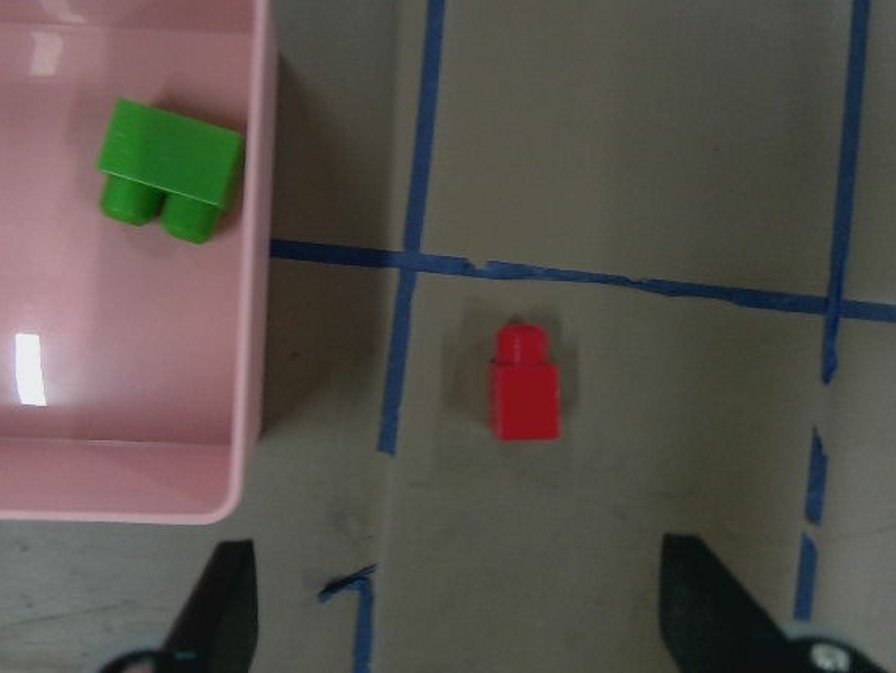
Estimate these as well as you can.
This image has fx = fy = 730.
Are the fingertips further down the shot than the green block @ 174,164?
Yes
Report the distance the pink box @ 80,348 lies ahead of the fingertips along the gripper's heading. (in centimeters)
22.3
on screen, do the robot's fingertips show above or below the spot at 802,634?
Above
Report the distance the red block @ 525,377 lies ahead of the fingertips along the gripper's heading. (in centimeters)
20.2
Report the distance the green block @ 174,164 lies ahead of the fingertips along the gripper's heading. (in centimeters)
20.2
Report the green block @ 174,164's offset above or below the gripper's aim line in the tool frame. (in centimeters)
up by 10.0
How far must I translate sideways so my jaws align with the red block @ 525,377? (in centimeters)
right by 4.9
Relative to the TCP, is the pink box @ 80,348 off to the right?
No
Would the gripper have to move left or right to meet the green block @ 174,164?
left
